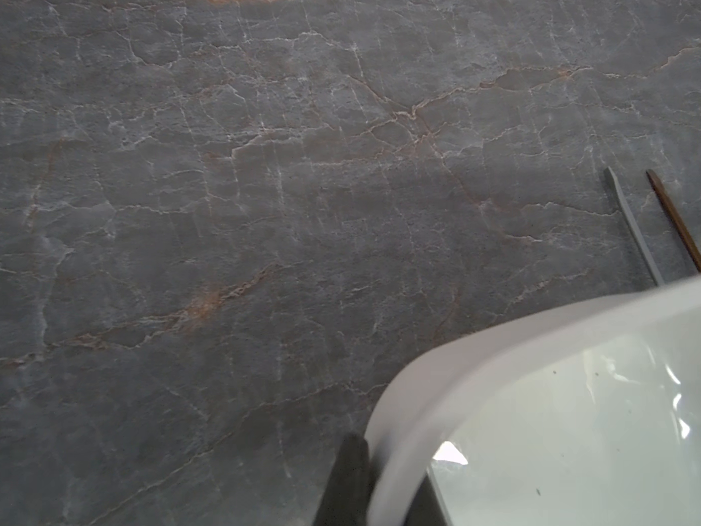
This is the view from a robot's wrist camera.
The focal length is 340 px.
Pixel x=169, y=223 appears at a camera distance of 166mm.
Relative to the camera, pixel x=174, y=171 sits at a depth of 172mm.
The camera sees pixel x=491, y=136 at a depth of 209mm.
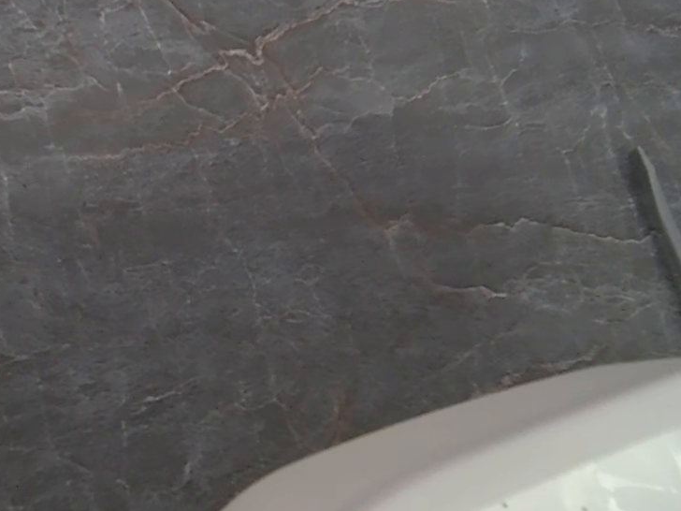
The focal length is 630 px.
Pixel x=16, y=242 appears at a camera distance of 154mm.
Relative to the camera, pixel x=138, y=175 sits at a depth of 175mm.
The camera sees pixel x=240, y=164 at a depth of 190mm.
